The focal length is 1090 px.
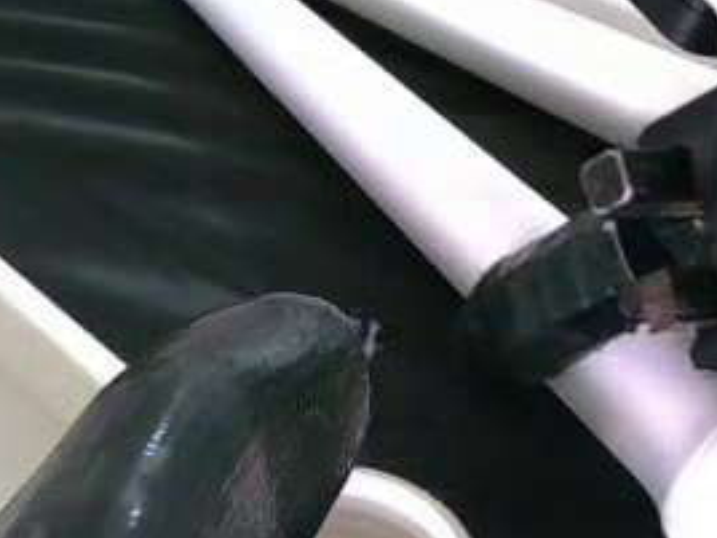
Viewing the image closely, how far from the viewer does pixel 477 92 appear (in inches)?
18.00

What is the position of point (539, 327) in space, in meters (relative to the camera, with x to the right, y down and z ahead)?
(0.043, 0.014, 0.254)

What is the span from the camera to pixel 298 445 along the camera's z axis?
86mm

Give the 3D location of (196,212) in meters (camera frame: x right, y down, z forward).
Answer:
(-0.054, -0.019, 0.388)

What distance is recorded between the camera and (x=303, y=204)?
0.40 meters

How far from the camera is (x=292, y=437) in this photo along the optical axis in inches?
3.33

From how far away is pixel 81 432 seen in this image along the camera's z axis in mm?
72

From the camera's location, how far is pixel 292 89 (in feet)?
1.28

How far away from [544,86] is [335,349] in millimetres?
330

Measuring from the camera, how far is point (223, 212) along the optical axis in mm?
389

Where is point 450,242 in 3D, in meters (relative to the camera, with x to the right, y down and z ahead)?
(0.027, -0.007, 0.313)

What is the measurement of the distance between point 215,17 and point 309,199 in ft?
0.32

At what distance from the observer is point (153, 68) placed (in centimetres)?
45.8

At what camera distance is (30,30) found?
46.8 cm
